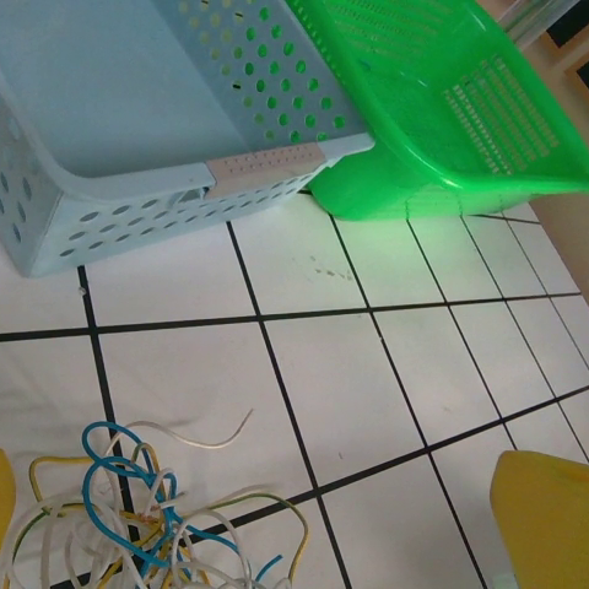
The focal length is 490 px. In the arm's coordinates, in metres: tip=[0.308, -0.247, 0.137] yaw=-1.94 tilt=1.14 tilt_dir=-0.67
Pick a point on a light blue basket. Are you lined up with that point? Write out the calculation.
Light blue basket: at (112, 128)
Where the gripper would land if lowered vertically: (69, 543)
Gap right in the picture ≈ -0.022 m, after correcting for the viewing angle (in raw pixels, the point is right of the landing spot)
Gap up in the picture ≈ 0.220 m
Picture right, in the arm's axes = (cos(yaw), sin(yaw)) = (cos(-1.94), sin(-1.94)) = (-0.361, -0.933)
Picture up, in the arm's axes = (-sin(yaw), cos(yaw)) = (0.933, -0.361)
Move = gap right × picture right + gap up × picture up = -0.022 × (-0.361, -0.933) + 0.220 × (0.933, -0.361) = (0.213, -0.059) m
Goal = tip + move = (0.308, -0.247) + (0.213, -0.059) = (0.521, -0.306) m
Distance to move = √(0.213² + (-0.059)²) = 0.221 m
Lined up (within 0.02 m)? 0.221 ≥ 0.02, so no
